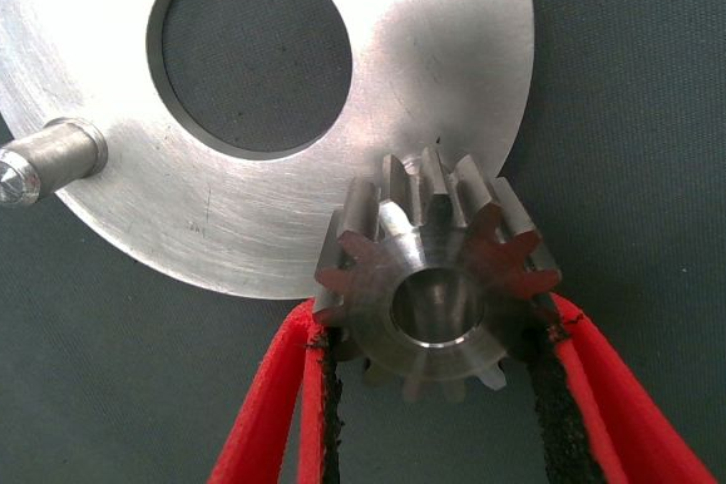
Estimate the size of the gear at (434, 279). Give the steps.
Actual size ≈ 4.0 cm
Opposite edges: (343, 207), (527, 353)
Size in the image = √((527 − 343)² + (353 − 207)²) = 235 px
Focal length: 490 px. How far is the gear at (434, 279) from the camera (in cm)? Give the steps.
Depth = focal length × actual size ÷ size in the image = 490 × 4.0 ÷ 235 = 8.3 cm
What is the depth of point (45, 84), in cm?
12.0
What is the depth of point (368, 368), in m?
0.09
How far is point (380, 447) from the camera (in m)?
0.17
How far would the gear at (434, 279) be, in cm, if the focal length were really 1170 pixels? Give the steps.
Depth = focal length × actual size ÷ size in the image = 1170 × 4.0 ÷ 235 = 19.9 cm
